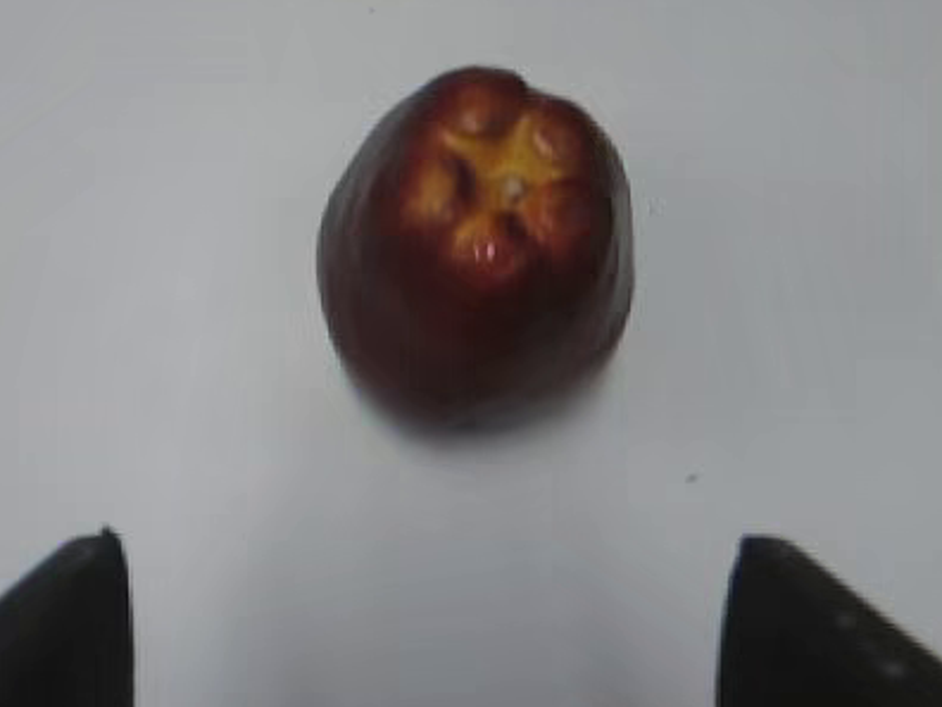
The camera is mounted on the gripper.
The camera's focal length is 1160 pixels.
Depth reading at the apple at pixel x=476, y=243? about 21.7 cm
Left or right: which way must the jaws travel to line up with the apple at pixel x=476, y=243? right
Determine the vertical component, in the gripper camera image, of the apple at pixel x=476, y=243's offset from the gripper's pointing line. 0.9 cm up
